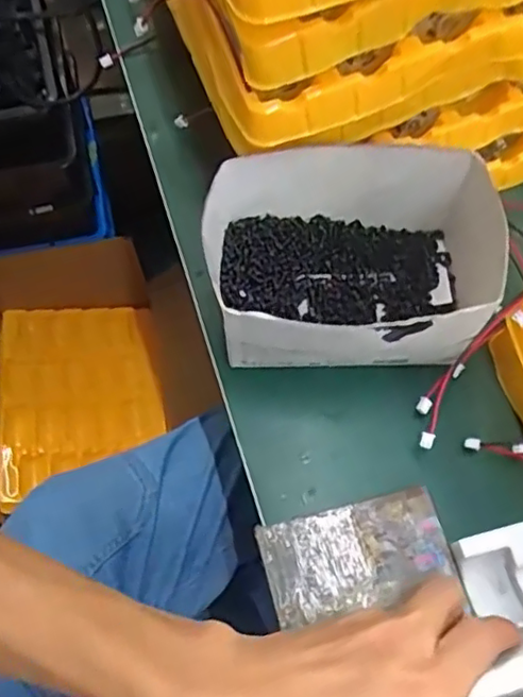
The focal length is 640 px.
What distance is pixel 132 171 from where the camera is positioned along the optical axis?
111.9 cm

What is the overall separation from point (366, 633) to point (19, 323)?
90.6 centimetres

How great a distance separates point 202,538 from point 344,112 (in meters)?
0.32

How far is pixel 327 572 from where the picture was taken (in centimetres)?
33.4

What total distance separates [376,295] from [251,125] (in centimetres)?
12.7

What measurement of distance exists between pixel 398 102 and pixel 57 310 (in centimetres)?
81.3

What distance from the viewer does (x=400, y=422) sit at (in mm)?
380

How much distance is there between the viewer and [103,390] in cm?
98.5

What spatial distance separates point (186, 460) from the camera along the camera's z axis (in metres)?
0.50

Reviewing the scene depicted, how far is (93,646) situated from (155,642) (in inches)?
0.97

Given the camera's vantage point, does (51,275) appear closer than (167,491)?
No

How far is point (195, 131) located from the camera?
1.451 ft

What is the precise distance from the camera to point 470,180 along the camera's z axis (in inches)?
14.72

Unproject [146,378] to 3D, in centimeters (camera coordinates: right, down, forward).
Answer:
(-18.3, 4.9, 101.3)

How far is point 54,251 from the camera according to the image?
0.94 m

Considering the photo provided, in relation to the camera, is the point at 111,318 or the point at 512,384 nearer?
the point at 512,384

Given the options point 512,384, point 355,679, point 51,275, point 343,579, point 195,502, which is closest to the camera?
point 355,679

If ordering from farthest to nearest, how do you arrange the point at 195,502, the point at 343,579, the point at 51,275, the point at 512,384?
the point at 51,275
the point at 195,502
the point at 512,384
the point at 343,579

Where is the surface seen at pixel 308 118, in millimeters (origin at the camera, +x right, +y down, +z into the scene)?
(24, -117, 336)

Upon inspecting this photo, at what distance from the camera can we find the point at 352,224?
0.41 m

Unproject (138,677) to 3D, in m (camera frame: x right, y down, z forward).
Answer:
(-0.047, 0.125, 0.234)

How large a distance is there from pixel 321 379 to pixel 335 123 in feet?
0.47

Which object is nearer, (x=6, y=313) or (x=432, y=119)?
(x=432, y=119)
